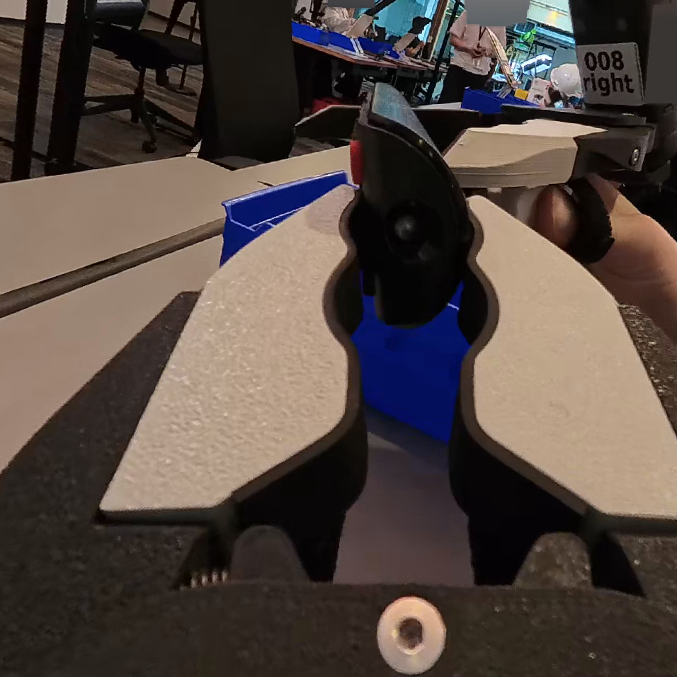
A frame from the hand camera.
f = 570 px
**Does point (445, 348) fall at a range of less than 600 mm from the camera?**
yes

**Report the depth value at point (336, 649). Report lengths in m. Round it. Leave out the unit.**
0.05

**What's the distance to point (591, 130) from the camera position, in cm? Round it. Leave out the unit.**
20

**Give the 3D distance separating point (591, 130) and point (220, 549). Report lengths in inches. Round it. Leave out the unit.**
8

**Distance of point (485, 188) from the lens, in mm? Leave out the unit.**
175

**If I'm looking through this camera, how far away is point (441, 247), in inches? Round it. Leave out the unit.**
4

